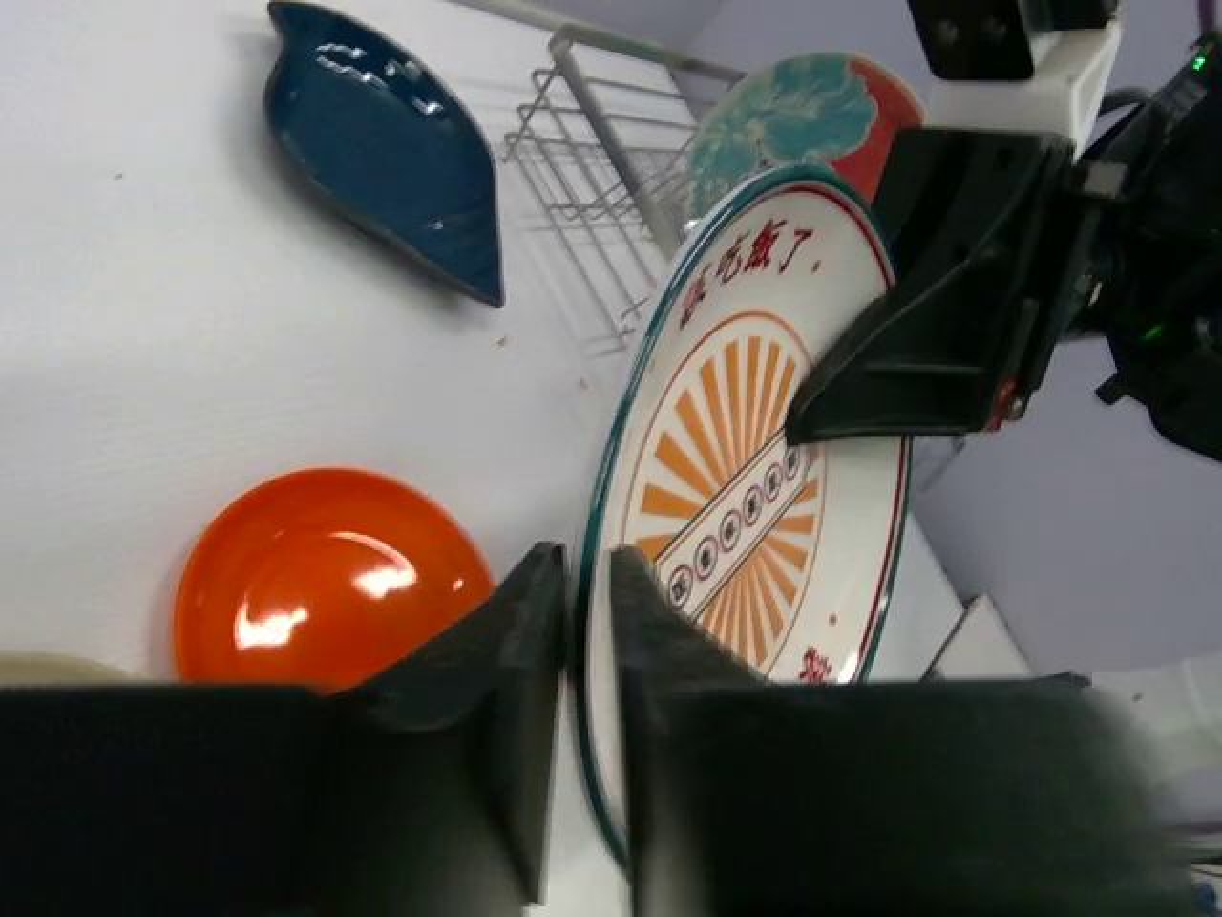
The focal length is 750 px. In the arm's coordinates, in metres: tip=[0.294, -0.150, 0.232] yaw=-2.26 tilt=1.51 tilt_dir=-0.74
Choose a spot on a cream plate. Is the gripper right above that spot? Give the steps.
Cream plate: at (770, 539)
Where the gripper would land: (587, 550)
Offset right in the picture ≈ 0.092 m
Offset up in the picture ≈ 0.046 m
Picture right, in the arm's axes = (cos(yaw), sin(yaw)) = (cos(-2.26), sin(-2.26)) = (-0.636, -0.772)
Picture up, in the arm's axes = (-sin(yaw), cos(yaw)) = (0.772, -0.636)
Move = offset right × picture right + offset up × picture up = 0.092 × (-0.636, -0.772) + 0.046 × (0.772, -0.636) = (-0.023, -0.100) m
New position = tip + move = (0.294, -0.150) + (-0.023, -0.100) = (0.271, -0.250) m
Length of the move = √((-0.023)² + (-0.100)²) = 0.103 m
Lined up (within 0.02 m)? 0.103 ≥ 0.02, so no
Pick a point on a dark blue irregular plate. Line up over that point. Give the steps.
Dark blue irregular plate: at (363, 119)
Where the gripper would land: (587, 550)
Offset right in the picture ≈ -0.036 m
Offset up in the picture ≈ 0.368 m
Picture right, in the arm's axes = (cos(yaw), sin(yaw)) = (cos(-2.26), sin(-2.26)) = (-0.636, -0.772)
Picture up, in the arm's axes = (-sin(yaw), cos(yaw)) = (0.772, -0.636)
Move = offset right × picture right + offset up × picture up = -0.036 × (-0.636, -0.772) + 0.368 × (0.772, -0.636) = (0.307, -0.206) m
New position = tip + move = (0.294, -0.150) + (0.307, -0.206) = (0.601, -0.356) m
Length of the move = √(0.307² + (-0.206)²) = 0.370 m
Lined up before the move (within 0.02 m)? 0.370 ≥ 0.02, so no
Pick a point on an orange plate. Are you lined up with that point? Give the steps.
Orange plate: at (333, 572)
Where the gripper would land: (587, 550)
Offset right in the picture ≈ 0.017 m (as if seen from straight overhead; perspective puts the point's pixel left of the landing spot)
Offset up in the picture ≈ 0.083 m (as if seen from straight overhead; perspective puts the point's pixel below the landing spot)
Picture right, in the arm's axes = (cos(yaw), sin(yaw)) = (cos(-2.26), sin(-2.26)) = (-0.636, -0.772)
Picture up, in the arm's axes = (-sin(yaw), cos(yaw)) = (0.772, -0.636)
Move = offset right × picture right + offset up × picture up = 0.017 × (-0.636, -0.772) + 0.083 × (0.772, -0.636) = (0.053, -0.066) m
New position = tip + move = (0.294, -0.150) + (0.053, -0.066) = (0.347, -0.216) m
Length of the move = √(0.053² + (-0.066)²) = 0.085 m
Lined up (within 0.02 m)? 0.085 ≥ 0.02, so no
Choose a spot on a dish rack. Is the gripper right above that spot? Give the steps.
Dish rack: at (631, 176)
Where the gripper would land: (587, 550)
Offset right in the picture ≈ 0.108 m
Offset up in the picture ≈ 0.347 m
Picture right, in the arm's axes = (cos(yaw), sin(yaw)) = (cos(-2.26), sin(-2.26)) = (-0.636, -0.772)
Picture up, in the arm's axes = (-sin(yaw), cos(yaw)) = (0.772, -0.636)
Move = offset right × picture right + offset up × picture up = 0.108 × (-0.636, -0.772) + 0.347 × (0.772, -0.636) = (0.199, -0.304) m
New position = tip + move = (0.294, -0.150) + (0.199, -0.304) = (0.493, -0.454) m
Length of the move = √(0.199² + (-0.304)²) = 0.363 m
Lined up (within 0.02 m)? 0.363 ≥ 0.02, so no
